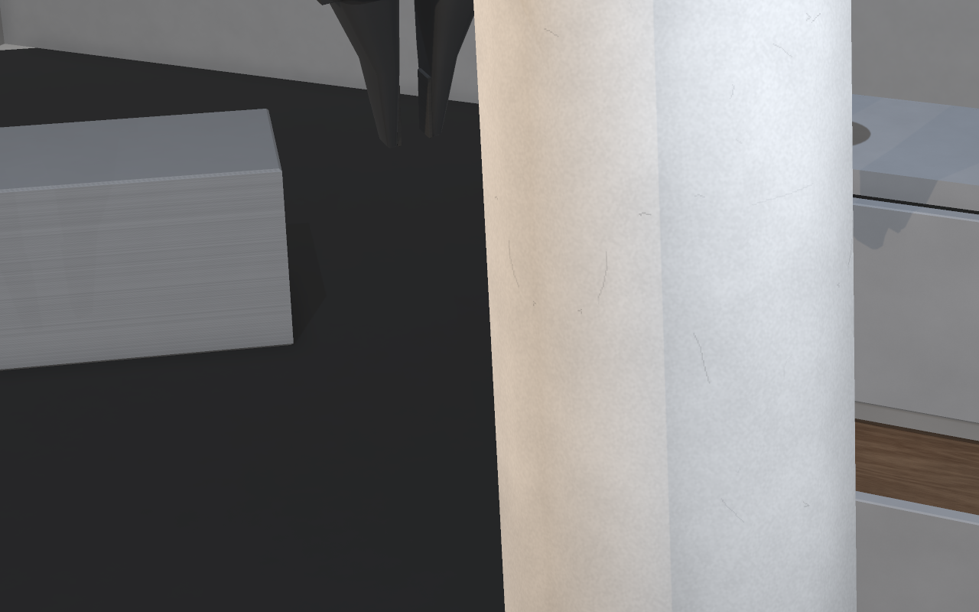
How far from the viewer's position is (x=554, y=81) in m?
0.376

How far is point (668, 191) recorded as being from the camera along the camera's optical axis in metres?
0.373

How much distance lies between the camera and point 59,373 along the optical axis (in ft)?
10.010

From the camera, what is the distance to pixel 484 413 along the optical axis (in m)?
2.894

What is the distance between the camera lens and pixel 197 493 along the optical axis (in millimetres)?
2689

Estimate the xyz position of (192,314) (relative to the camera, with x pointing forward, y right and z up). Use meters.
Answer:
(3.078, -0.461, -0.012)

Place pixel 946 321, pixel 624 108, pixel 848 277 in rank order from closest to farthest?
1. pixel 624 108
2. pixel 848 277
3. pixel 946 321

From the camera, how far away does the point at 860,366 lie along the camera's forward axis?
1.360m

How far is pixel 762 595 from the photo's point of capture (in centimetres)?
39.4

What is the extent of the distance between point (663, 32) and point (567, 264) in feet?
0.160

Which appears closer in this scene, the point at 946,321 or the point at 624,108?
the point at 624,108

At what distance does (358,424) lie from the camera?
2871mm

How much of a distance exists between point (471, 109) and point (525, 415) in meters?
3.849

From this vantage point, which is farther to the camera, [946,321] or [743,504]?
[946,321]

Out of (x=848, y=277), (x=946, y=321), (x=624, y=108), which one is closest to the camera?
(x=624, y=108)

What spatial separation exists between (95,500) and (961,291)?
1.631 meters

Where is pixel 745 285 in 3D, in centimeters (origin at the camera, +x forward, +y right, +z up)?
(37.8, 4.9, 0.4)

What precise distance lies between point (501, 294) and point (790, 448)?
6.6cm

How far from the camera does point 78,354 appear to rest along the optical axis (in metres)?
3.073

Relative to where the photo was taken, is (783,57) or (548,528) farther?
(548,528)

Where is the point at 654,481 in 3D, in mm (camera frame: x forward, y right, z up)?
(386, 32, -34)

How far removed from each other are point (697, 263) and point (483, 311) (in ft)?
9.379
